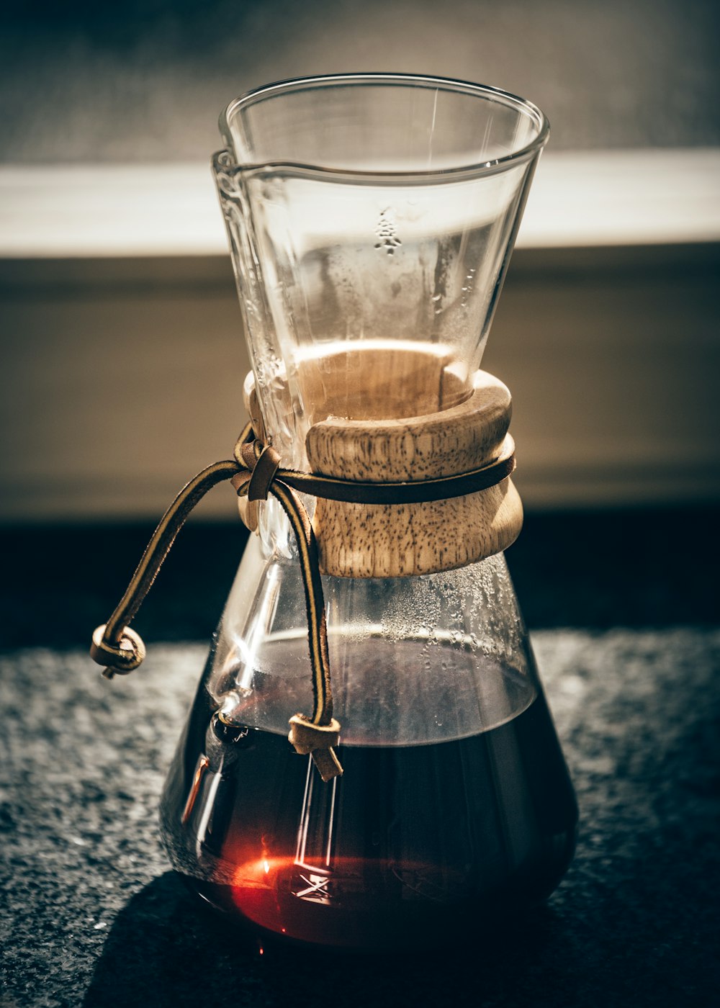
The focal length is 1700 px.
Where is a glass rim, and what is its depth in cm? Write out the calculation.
Pixel: (392, 82)
Endpoints: (219, 118), (549, 130)
Apparent size = sqrt((549 - 219)**2 + (130 - 118)**2) = 330 px
Physical size ~ 9.5 cm
Distance from the camera = focal length * physical size / apparent size = 1700 * 9.5 / 330 = 48.9 cm
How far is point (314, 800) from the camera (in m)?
0.486
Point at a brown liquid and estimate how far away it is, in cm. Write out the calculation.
Pixel: (373, 833)
Endpoints: (164, 836), (573, 829)
Apparent size = sqrt((573 - 164)**2 + (836 - 829)**2) = 409 px
Physical size ~ 11.8 cm
Distance from the camera = focal length * physical size / apparent size = 1700 * 11.8 / 409 = 49.0 cm
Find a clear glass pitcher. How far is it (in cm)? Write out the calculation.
Pixel: (403, 613)
Endpoints: (373, 75), (373, 945)
Apparent size = 945 - 75 = 870 px
Physical size ~ 25.2 cm
Distance from the camera = focal length * physical size / apparent size = 1700 * 25.2 / 870 = 49.2 cm
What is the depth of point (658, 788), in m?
0.615
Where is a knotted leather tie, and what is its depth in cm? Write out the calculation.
Pixel: (281, 484)
Endpoints: (105, 675), (510, 438)
Apparent size = sqrt((510 - 105)**2 + (675 - 438)**2) = 469 px
Physical size ~ 13.2 cm
Distance from the camera = focal length * physical size / apparent size = 1700 * 13.2 / 469 = 47.8 cm
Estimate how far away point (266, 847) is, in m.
0.491
